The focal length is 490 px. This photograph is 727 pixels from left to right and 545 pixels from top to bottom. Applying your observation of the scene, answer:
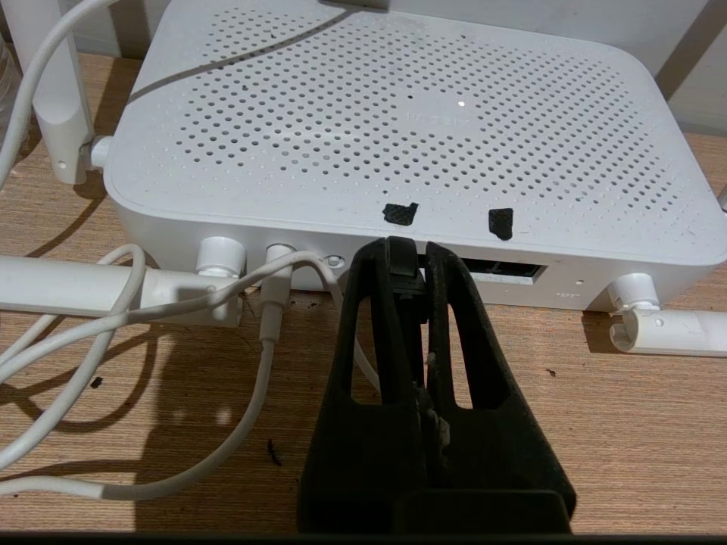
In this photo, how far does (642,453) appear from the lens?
154 mm

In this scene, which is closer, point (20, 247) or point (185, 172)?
point (185, 172)

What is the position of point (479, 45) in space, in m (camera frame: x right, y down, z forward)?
(0.048, -0.094, 0.207)

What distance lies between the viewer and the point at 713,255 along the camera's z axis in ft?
0.537

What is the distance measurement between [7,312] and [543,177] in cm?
18.0

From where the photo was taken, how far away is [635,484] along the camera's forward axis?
0.148 meters

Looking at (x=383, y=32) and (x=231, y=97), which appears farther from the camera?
(x=383, y=32)

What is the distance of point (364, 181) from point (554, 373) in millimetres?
91

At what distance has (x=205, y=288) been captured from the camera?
140mm

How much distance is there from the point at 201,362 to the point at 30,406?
0.049 m

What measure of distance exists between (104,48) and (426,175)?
0.171m

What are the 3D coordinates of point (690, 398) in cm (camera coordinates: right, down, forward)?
(11.2, 4.3, 16.8)

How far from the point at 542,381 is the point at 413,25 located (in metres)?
0.154

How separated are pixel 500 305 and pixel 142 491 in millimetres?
129

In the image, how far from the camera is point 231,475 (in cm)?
13.8

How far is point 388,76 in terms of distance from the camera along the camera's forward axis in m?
0.186

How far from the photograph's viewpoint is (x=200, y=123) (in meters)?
0.159

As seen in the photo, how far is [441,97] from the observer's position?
184 millimetres

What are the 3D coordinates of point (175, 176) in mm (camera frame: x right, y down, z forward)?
(-56, -28, 147)

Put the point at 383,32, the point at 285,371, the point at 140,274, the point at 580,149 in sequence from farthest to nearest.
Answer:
the point at 383,32 → the point at 580,149 → the point at 285,371 → the point at 140,274

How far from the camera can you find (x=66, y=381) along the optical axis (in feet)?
0.484

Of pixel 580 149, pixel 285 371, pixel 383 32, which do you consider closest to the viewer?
pixel 285 371

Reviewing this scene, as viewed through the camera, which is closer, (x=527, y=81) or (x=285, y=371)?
(x=285, y=371)
